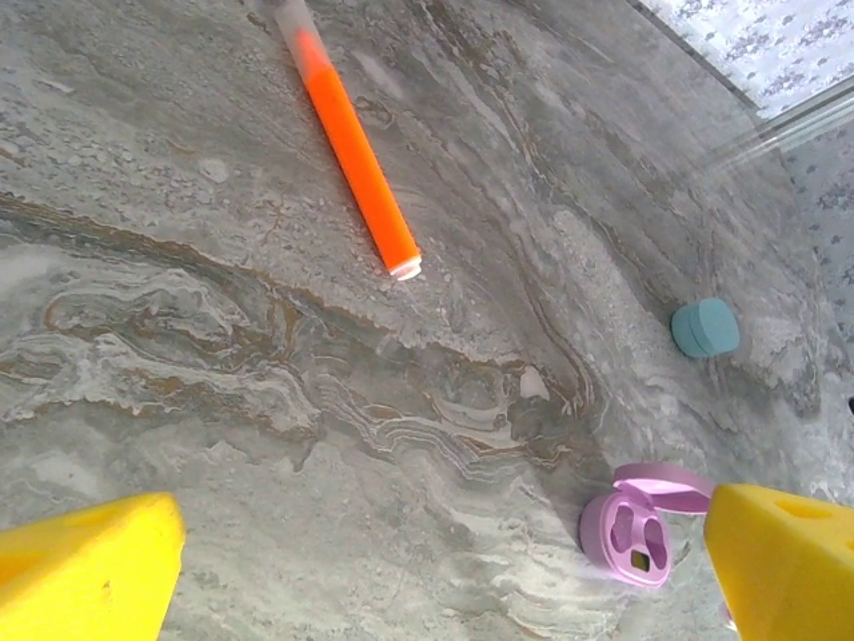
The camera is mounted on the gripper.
> Which side of the frame, left or right, holds the pink charging case near (623, 530)?
Right
> With pixel x increasing to the right, is the image centre's x minus the pink charging case near (623, 530)'s x-coordinate positive or negative?
Negative
